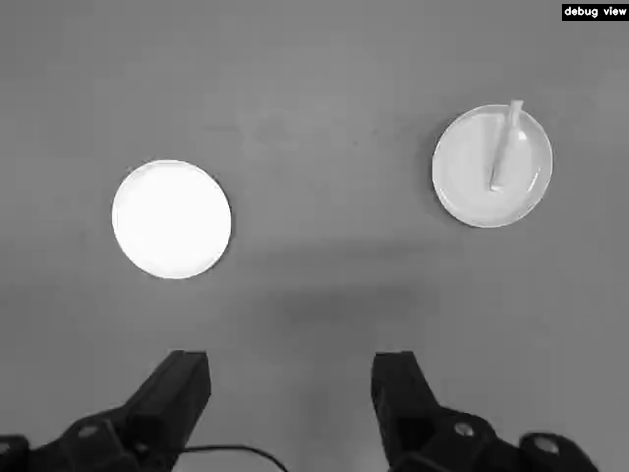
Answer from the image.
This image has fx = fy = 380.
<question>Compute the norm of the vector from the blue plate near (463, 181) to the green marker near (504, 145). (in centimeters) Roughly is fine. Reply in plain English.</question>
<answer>8 centimeters</answer>
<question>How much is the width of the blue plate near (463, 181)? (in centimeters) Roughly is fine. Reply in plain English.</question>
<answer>Close to 19 centimeters.</answer>
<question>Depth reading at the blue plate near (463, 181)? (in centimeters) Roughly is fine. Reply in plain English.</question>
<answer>Close to 59 centimeters.</answer>
